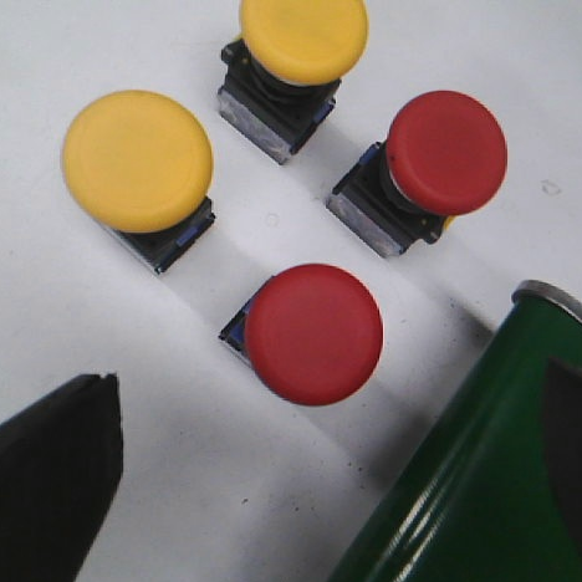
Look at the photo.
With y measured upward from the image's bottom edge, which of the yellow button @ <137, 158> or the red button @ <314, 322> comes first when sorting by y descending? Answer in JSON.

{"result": "the yellow button"}

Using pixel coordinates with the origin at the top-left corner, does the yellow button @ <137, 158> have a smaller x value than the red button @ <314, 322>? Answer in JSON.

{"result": "yes"}

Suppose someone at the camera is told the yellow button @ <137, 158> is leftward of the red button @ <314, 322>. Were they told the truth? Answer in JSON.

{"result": "yes"}

